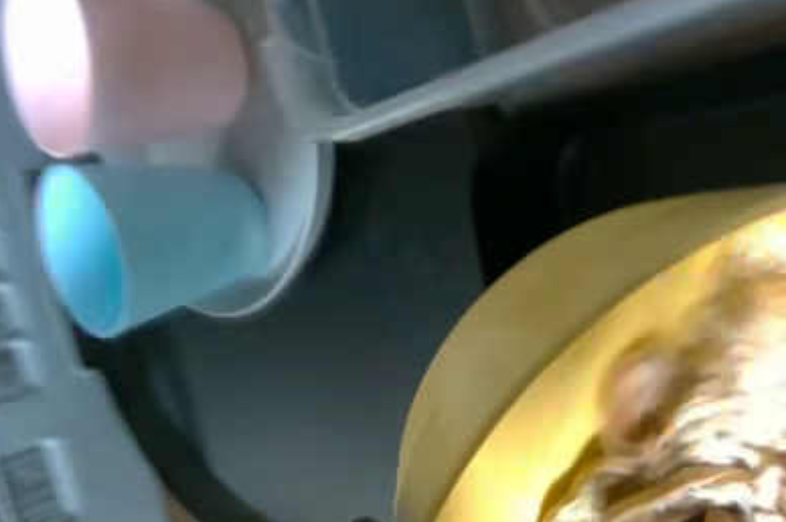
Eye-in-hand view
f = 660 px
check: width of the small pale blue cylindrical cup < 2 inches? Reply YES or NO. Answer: NO
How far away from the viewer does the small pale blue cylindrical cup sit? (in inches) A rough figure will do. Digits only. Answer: 11
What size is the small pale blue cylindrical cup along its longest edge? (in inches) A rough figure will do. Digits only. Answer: 4
